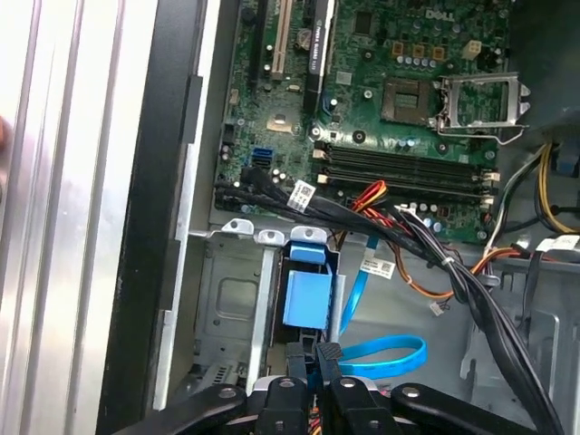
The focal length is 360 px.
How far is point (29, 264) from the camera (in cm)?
32.8
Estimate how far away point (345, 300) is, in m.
0.325
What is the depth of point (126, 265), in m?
0.155
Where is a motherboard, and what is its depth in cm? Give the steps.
Position in the image: (355, 92)
Edge pixels: (230, 84), (517, 125)
Span in pixels = √((517 - 230)² + (125 - 84)²) = 290 px
Actual span ≈ 24.4 cm
Distance = focal length × actual span / span in pixels = 360 × 24.4 / 290 = 30.3 cm
